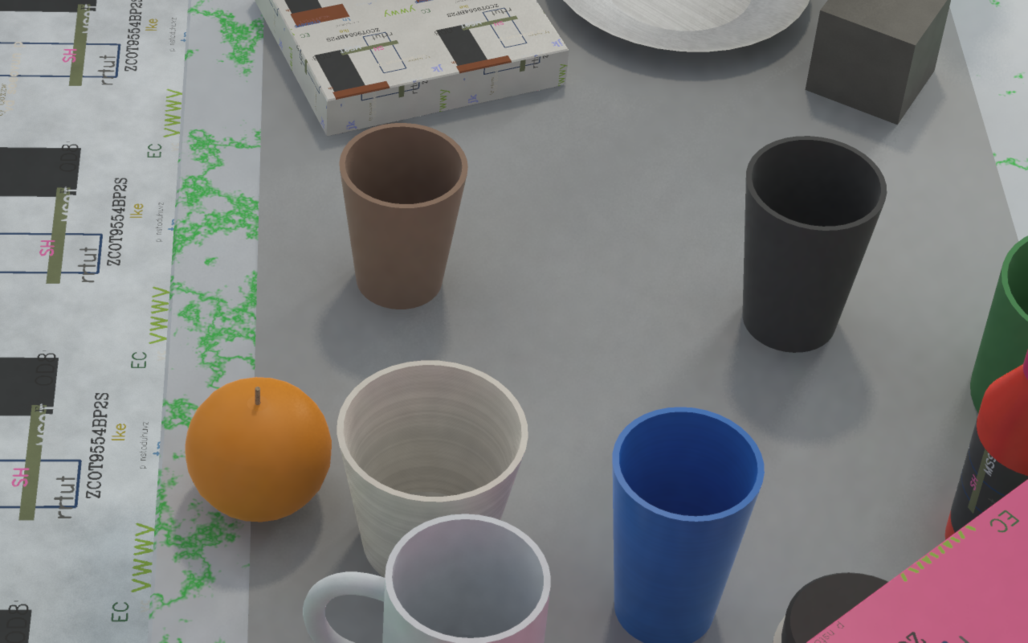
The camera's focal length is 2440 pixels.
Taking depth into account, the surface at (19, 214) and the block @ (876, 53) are 4 ft apart.
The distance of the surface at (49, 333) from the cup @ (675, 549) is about 4 ft.
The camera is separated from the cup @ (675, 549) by 4 ft.
